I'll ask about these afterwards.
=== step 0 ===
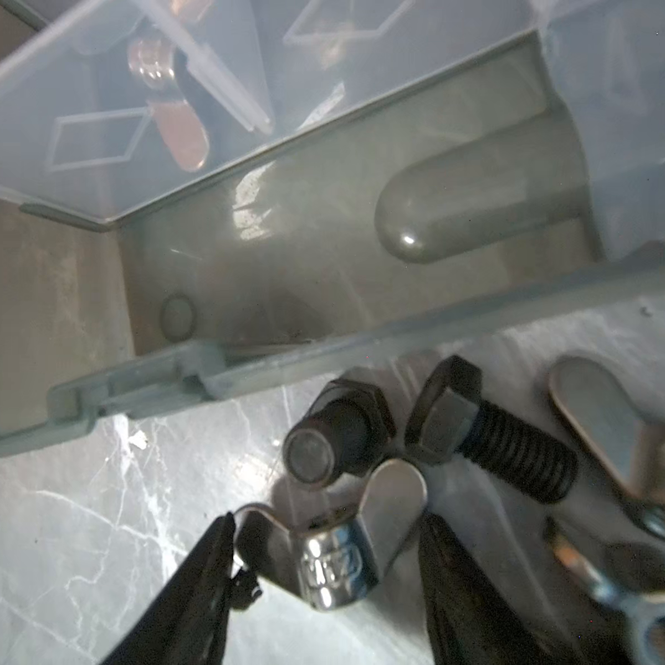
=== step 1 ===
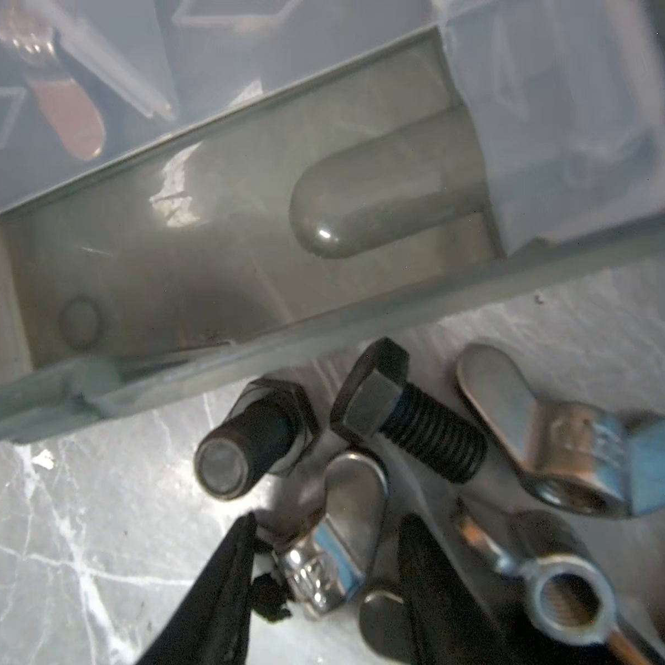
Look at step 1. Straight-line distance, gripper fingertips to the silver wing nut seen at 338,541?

about 9 millimeters

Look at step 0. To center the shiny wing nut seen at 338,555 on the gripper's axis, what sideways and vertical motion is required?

right 4 millimeters, down 1 millimeter

